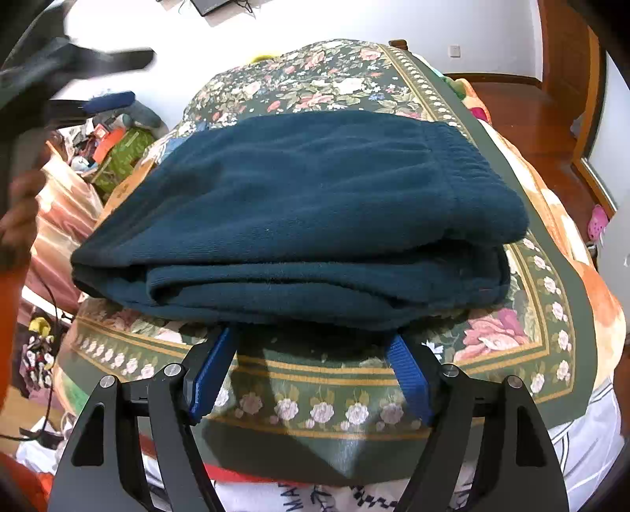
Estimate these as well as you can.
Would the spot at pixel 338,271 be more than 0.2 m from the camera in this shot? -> no
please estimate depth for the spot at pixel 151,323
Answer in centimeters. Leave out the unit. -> 14
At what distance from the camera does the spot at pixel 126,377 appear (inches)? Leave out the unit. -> 5
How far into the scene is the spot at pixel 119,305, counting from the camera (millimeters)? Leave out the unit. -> 163
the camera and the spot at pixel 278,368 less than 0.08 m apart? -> no
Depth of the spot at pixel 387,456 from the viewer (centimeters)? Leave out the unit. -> 8
